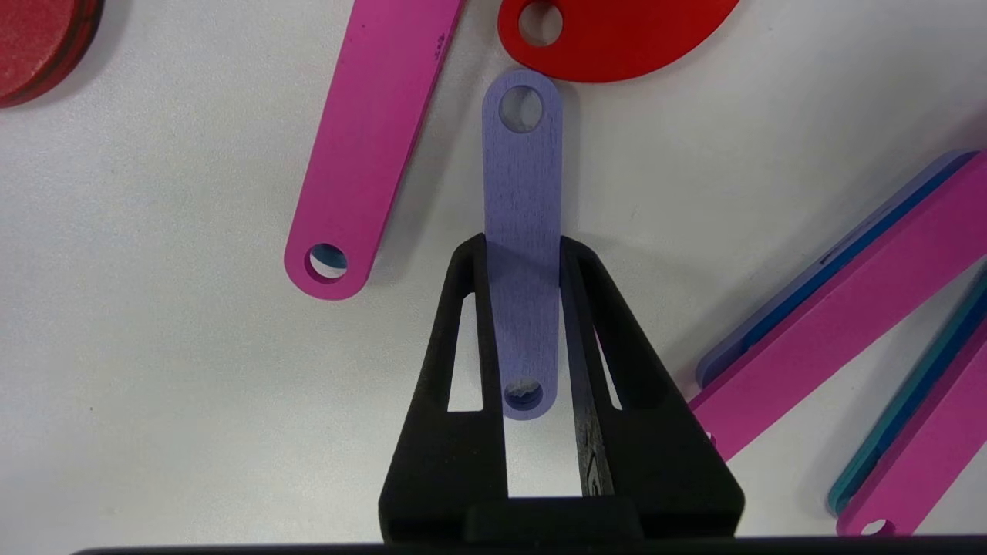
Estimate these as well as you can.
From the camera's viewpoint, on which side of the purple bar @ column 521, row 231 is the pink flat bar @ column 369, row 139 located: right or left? left
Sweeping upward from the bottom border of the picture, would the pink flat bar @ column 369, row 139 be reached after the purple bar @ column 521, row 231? yes
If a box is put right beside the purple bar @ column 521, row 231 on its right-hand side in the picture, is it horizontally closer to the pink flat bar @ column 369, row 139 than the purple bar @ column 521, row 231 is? no
